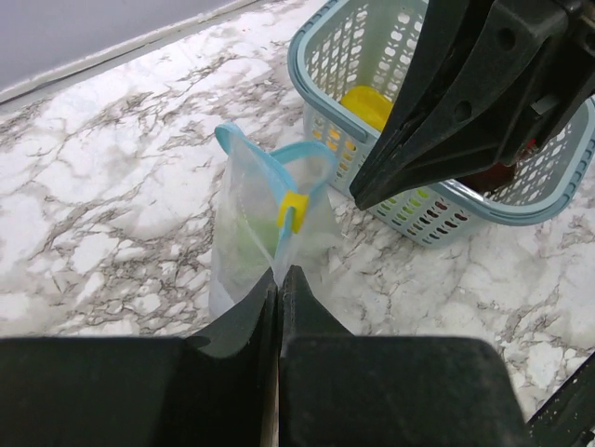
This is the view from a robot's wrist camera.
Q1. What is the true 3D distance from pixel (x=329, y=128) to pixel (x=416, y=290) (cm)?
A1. Approximately 22.8 cm.

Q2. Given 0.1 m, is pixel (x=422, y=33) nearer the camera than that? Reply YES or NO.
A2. NO

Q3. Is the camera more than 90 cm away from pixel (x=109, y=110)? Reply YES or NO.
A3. NO

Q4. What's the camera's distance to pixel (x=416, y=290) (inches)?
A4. 17.9 in or so.

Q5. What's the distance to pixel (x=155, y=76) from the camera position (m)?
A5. Depth: 0.542 m.

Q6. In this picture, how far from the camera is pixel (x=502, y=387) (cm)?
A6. That's 3.1 cm.

